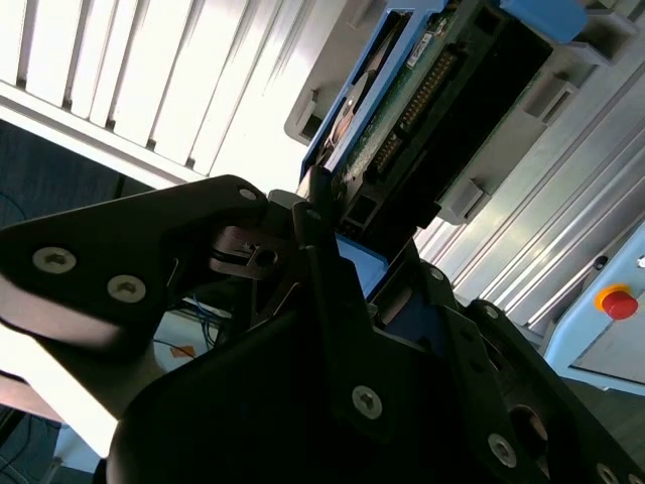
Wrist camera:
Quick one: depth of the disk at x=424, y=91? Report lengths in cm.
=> around 12.5 cm
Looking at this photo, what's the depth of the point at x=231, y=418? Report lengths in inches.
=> around 2.4 in
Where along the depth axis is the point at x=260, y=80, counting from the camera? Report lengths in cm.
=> around 35.0 cm
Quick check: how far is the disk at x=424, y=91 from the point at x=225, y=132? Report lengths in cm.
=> around 28.4 cm
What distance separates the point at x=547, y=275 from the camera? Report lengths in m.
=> around 0.451 m
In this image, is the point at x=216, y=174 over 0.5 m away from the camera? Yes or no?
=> no
